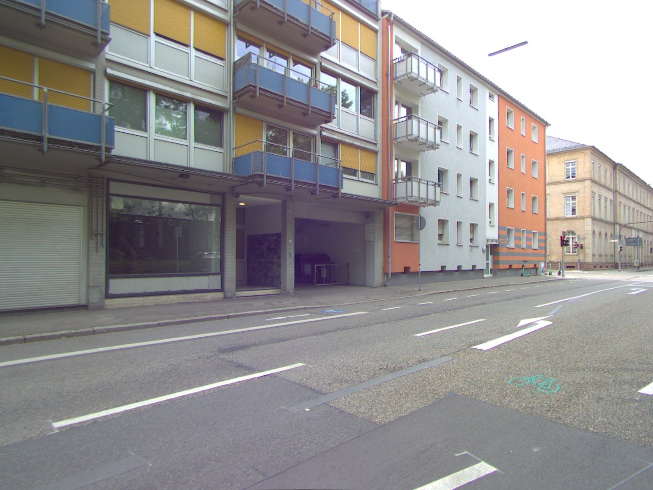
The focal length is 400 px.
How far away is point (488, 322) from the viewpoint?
28.8ft

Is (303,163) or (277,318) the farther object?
(303,163)

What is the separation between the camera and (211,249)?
43.9ft

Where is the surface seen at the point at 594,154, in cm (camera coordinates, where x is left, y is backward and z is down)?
(-3165, -4935, -1028)

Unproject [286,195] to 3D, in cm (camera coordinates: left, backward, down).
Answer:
(149, -1488, -175)

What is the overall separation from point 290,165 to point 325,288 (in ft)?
17.1

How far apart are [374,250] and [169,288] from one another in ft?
32.1

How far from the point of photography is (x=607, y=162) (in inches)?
2193

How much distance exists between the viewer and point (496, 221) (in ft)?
92.8

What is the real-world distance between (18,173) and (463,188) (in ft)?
72.4

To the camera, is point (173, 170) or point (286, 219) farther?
point (286, 219)

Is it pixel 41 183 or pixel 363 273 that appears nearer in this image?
pixel 41 183

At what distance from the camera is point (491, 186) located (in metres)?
27.9

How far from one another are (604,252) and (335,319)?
57705 mm

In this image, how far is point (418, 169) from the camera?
833 inches

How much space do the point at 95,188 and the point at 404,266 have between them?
47.4 ft

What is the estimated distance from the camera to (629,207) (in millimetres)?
65641

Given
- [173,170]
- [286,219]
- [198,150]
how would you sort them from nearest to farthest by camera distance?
[173,170], [198,150], [286,219]

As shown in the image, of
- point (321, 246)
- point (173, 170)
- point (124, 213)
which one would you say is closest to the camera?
point (173, 170)

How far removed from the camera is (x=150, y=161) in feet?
34.0

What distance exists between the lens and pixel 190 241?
14239 millimetres

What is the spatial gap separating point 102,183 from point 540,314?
11.6m

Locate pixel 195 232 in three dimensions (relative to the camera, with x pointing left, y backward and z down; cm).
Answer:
(464, -1400, -44)
